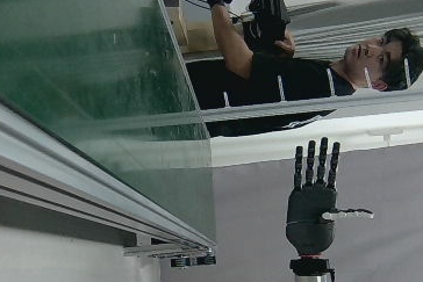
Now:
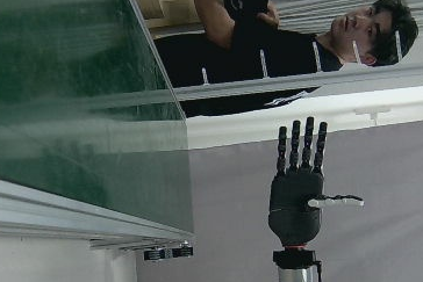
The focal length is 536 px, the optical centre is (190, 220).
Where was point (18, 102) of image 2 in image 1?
[122, 123]
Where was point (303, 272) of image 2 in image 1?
[318, 279]
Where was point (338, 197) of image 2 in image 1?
[350, 211]
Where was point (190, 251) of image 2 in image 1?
[212, 259]
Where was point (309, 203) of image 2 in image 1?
[323, 216]
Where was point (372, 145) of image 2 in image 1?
[383, 164]
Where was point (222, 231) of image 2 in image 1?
[241, 243]
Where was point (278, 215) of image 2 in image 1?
[295, 226]
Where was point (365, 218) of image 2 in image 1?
[376, 232]
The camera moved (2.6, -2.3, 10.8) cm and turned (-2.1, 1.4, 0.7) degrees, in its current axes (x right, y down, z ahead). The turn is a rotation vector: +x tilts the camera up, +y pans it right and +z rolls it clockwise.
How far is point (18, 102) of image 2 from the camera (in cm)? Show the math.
Same point in image 1: (122, 123)
Lens distortion: small
Corrected for the turn = (122, 123) rotated by (2.1, -1.4, -0.7) degrees = (107, 103)
Disparity in x = 107 - 18 = 89 px
Pixels from centre = 107 - 190 = -83 px
Depth = (focal length * move right - pixels from centre * move ahead) / disparity = (536 * 2.6 - (-83) * 10.8) / 89 = (1393.6 - (-896.4)) / 89 = 2290 / 89 = 25.7 cm
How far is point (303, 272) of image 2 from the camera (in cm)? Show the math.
Same point in image 1: (318, 279)
Lens distortion: small
Corrected for the turn = (318, 279) rotated by (2.1, -1.4, -0.7) degrees = (304, 257)
Disparity in y = 257 - 272 = -15 px
Pixels from centre = 257 - 220 = 37 px
Depth = (focal length * move down - pixels from centre * move ahead) / disparity = (536 * (-2.3) - 37 * 10.8) / (-15) = (-1232.8 - 399.6) / (-15) = -1632.4 / (-15) = 108.8 cm
